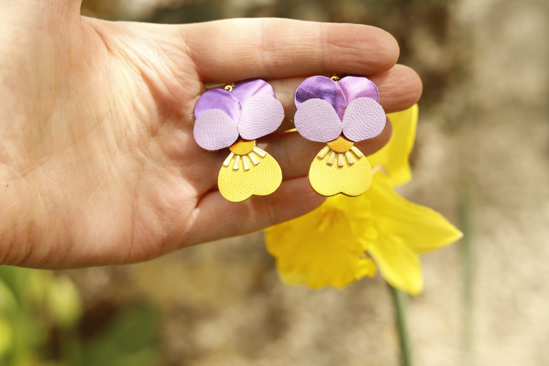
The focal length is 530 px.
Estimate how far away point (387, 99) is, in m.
0.178
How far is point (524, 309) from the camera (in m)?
0.266
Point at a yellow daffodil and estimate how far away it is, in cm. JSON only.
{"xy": [364, 227], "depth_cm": 18.6}
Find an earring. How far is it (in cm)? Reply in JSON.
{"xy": [240, 135], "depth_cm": 18.5}
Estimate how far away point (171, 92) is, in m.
0.187
